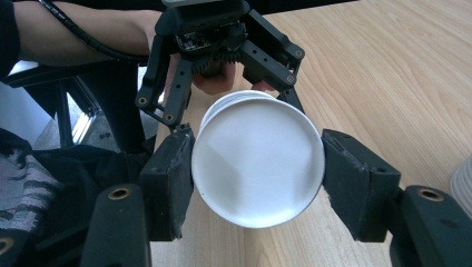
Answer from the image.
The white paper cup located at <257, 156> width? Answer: 1.9 inches
